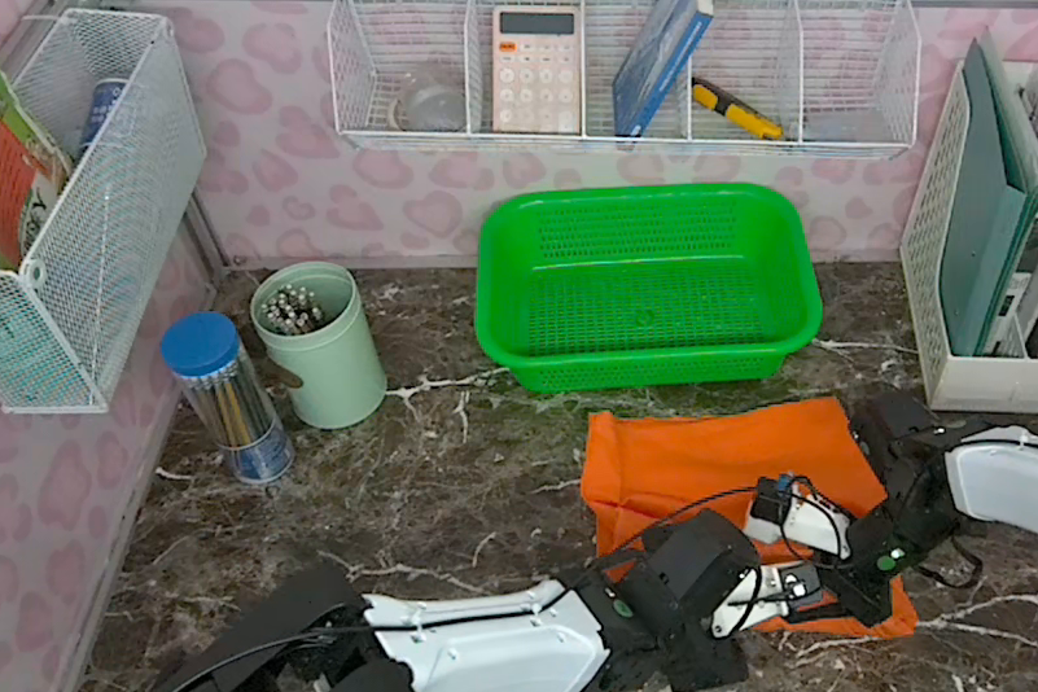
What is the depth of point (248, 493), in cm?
102.6
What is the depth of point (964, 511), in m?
0.71
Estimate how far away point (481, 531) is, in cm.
98.9
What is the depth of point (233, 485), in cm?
102.8
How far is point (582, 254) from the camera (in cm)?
121.8
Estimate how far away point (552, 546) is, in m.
0.99
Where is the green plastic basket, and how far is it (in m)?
(598, 287), 1.208 m
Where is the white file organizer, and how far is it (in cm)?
(1025, 235), 88.3 cm
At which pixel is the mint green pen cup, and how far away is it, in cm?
(312, 310), 95.6 cm
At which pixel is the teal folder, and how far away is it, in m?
(997, 210), 0.882 m
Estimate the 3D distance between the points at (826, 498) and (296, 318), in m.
0.53
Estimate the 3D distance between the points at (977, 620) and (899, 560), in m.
0.17
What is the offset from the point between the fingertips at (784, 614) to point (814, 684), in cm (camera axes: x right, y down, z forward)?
2.4, 5.9, -1.7
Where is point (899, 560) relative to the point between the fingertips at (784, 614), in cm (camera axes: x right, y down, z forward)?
8.4, -7.0, -8.4
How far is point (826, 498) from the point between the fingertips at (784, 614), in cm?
14.4
